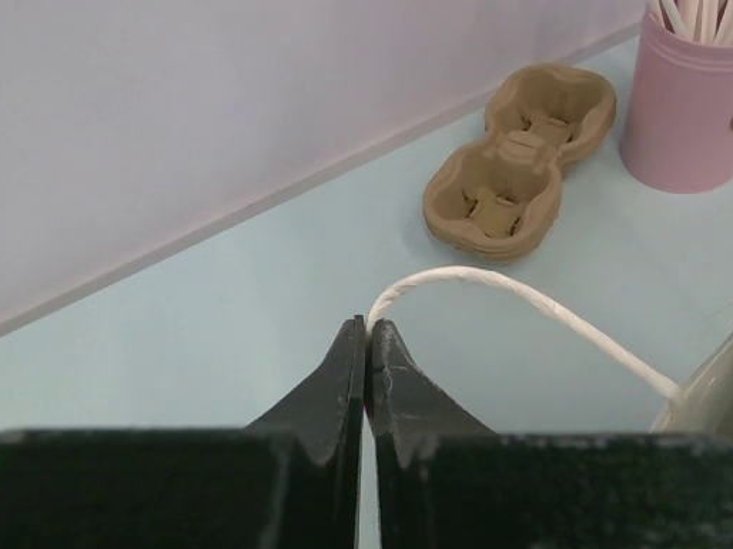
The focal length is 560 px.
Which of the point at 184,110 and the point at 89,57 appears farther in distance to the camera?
the point at 184,110

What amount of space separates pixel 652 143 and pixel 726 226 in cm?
9.4

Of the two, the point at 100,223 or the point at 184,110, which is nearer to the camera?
the point at 184,110

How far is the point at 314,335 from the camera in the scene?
0.511m

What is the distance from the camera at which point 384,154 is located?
2.008 ft

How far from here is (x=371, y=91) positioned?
1.887 feet

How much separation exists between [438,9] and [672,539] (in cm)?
57.1

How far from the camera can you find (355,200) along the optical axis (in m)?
0.583

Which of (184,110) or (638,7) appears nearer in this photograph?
(184,110)

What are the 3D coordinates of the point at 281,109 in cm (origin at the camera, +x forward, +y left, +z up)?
(55.3, 8.4, 16.5)

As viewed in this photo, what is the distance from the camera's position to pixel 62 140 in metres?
0.495

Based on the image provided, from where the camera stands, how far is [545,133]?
0.534 m

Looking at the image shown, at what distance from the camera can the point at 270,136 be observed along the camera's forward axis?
1.876 feet

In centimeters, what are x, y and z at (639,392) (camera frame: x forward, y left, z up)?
(41.4, -20.5, -8.9)

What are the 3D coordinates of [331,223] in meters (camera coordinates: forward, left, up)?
(0.576, 0.036, 0.053)

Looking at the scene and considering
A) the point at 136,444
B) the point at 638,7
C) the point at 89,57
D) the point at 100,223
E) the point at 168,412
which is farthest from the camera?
the point at 638,7

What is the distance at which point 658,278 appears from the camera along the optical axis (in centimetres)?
45.6

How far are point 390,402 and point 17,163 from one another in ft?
1.733

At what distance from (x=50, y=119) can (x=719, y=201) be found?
58.4cm

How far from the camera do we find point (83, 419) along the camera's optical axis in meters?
0.528

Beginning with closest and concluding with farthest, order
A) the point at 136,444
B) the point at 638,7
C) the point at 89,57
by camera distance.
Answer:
the point at 136,444, the point at 89,57, the point at 638,7

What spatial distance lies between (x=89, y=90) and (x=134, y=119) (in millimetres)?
45

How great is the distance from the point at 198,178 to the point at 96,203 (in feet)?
0.336
